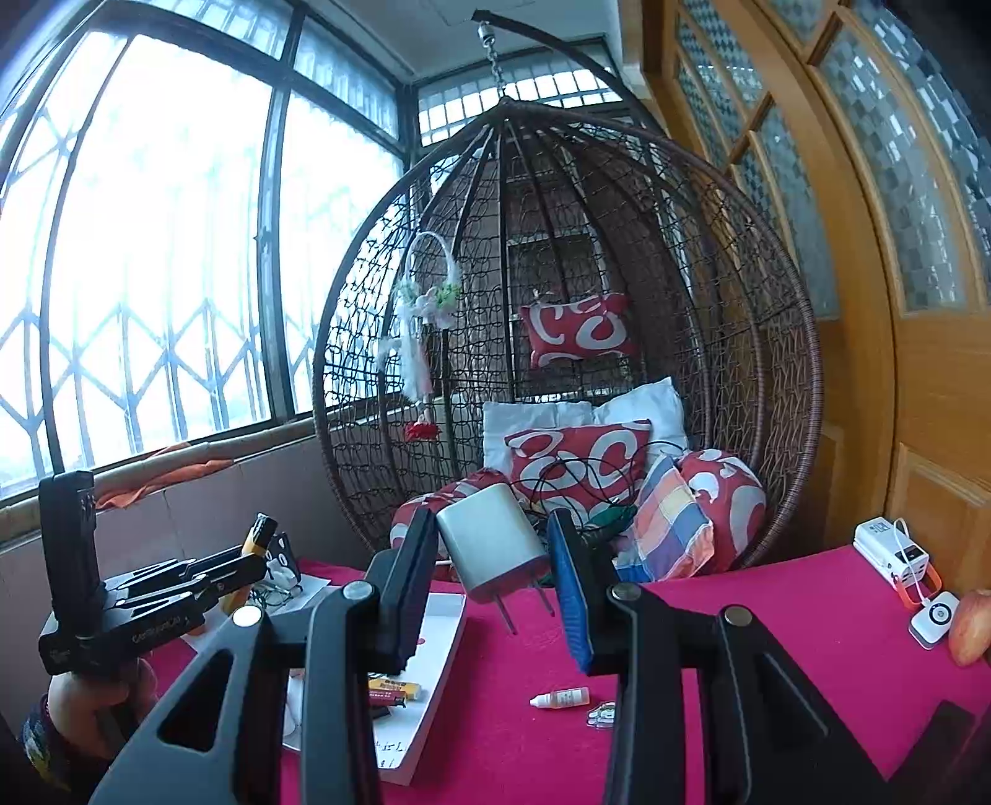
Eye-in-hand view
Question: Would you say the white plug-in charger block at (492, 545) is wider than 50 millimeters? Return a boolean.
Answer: false

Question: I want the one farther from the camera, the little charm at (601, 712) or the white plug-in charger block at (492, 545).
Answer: the little charm

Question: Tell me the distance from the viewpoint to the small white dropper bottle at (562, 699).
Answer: 312 millimeters

